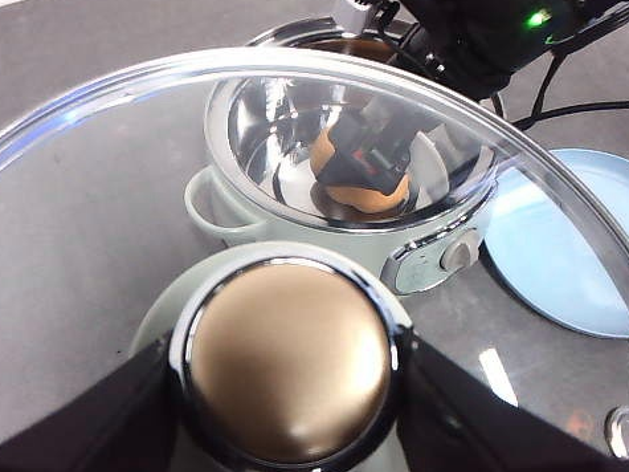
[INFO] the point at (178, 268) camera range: 550mm
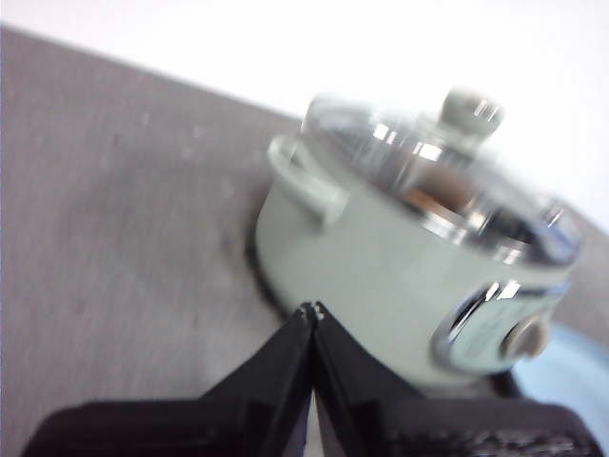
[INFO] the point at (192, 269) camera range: 344mm
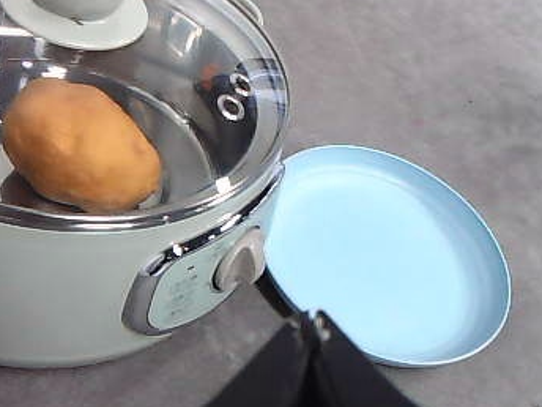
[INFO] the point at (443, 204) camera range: 577mm
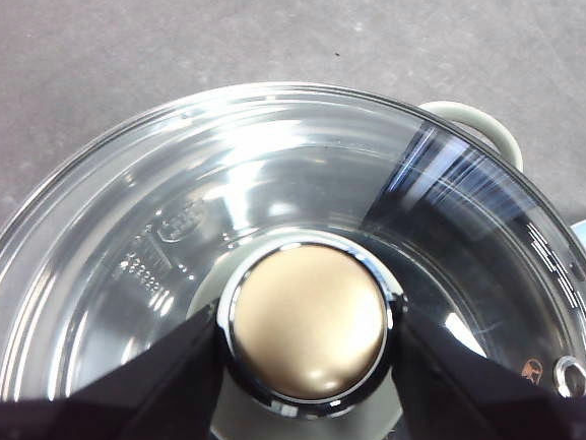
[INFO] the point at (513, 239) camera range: 189mm
